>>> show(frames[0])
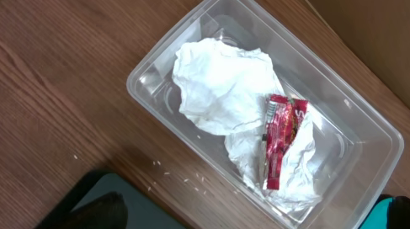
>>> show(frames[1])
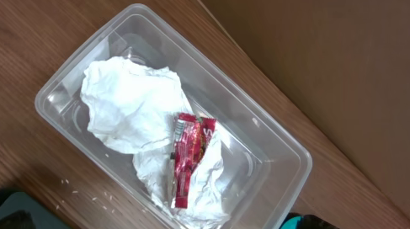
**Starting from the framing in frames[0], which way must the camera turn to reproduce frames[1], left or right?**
Right

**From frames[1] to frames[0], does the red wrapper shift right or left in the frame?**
Right

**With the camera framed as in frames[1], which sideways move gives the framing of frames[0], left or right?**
Left

